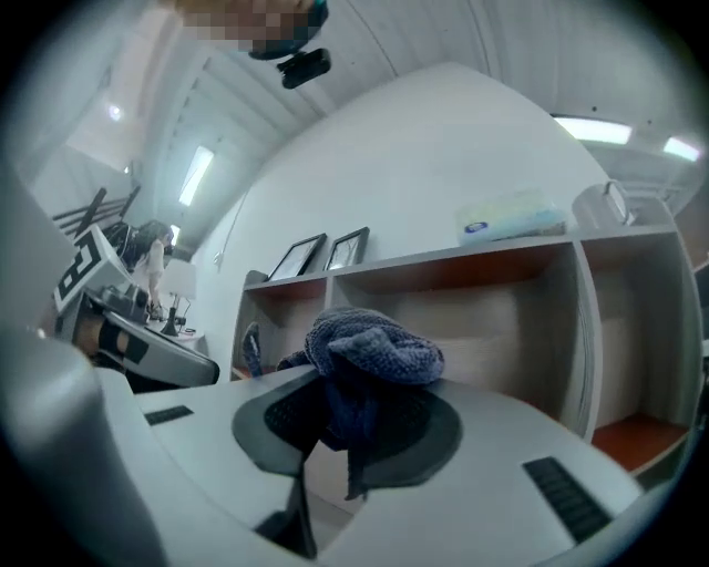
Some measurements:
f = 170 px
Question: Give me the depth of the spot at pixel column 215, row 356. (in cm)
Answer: 75.3 centimeters or so.

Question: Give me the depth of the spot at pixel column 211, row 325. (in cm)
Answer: 90.6 centimeters or so.

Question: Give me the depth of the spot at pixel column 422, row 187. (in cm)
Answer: 36.3 centimeters or so.

